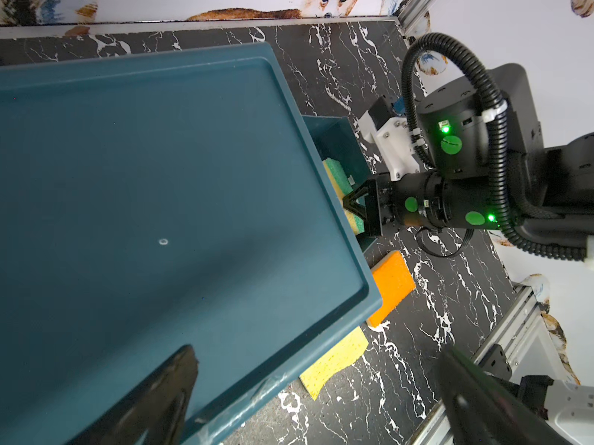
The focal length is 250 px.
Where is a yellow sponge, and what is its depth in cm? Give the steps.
Pixel: (351, 348)
Edges: (306, 389), (365, 337)
Span in the image = sqrt((365 - 306)**2 + (389 - 337)**2) = 79 px
Real span ~ 10.9 cm
Distance = focal length * real span / span in the image = 250 * 10.9 / 79 = 34.5 cm
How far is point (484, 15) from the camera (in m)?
0.532
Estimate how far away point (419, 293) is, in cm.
47.8
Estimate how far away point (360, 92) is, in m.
0.506
